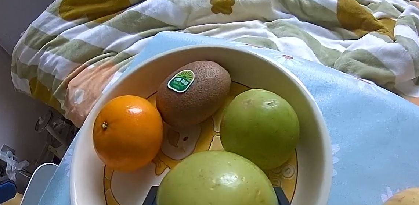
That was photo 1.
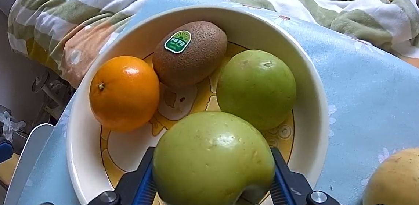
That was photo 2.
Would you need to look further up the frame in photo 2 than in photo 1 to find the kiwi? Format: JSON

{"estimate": "yes"}

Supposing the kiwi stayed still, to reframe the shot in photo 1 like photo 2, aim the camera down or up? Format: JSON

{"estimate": "down"}

